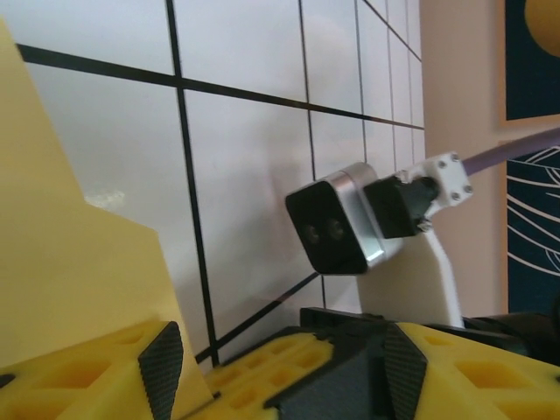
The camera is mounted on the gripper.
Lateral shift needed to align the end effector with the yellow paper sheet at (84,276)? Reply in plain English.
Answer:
I'd say 5 cm left.
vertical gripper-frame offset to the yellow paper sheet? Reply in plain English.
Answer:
Looks like 2 cm up.
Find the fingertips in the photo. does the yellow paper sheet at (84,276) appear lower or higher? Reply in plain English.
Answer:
In the photo, the yellow paper sheet at (84,276) appears higher than the fingertips.
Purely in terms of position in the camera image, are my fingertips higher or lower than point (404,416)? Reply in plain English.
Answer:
The fingertips are higher in the camera image.
